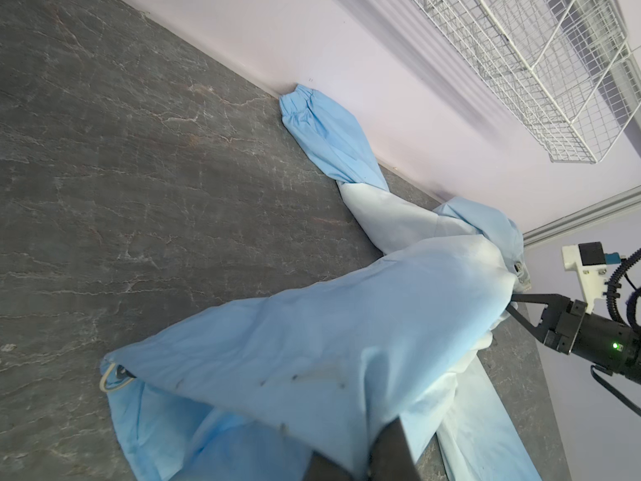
- point (363, 413) distance from viewpoint: 7.6 cm.
- point (454, 83) z distance from camera: 47.9 cm.
- closer one (point (28, 137), point (223, 42)): Point (28, 137).
